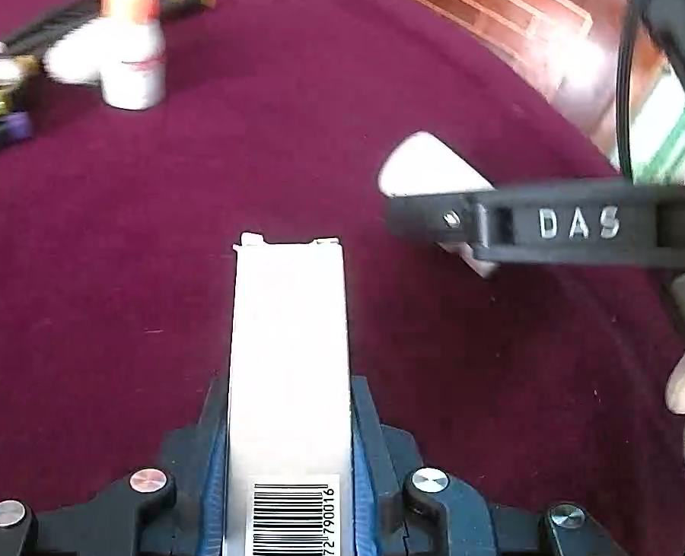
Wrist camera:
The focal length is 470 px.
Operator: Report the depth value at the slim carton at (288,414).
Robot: Somewhere near 9.8 centimetres.
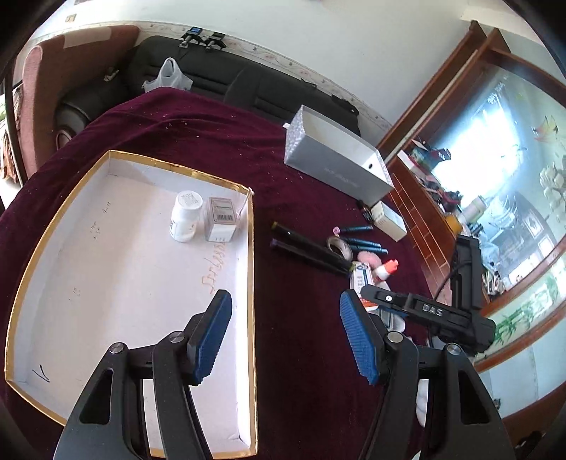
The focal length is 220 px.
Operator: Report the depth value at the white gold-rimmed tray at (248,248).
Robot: Somewhere near 24.5 centimetres.
